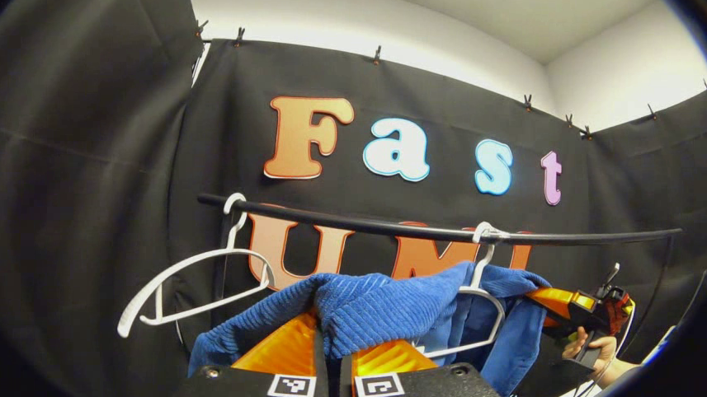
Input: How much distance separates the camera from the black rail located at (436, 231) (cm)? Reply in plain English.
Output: 30 cm.
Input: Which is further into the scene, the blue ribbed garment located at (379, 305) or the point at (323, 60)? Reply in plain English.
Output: The point at (323, 60) sits farther back.
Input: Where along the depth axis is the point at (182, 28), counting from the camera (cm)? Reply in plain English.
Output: Maybe 54 cm.
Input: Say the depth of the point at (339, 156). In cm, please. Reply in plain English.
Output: Depth: 80 cm.
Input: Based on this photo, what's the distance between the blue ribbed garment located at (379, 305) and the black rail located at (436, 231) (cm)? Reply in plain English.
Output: The distance is about 20 cm.
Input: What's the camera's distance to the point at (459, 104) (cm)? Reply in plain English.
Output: Around 91 cm.
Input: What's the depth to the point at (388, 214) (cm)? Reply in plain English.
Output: Maybe 79 cm.
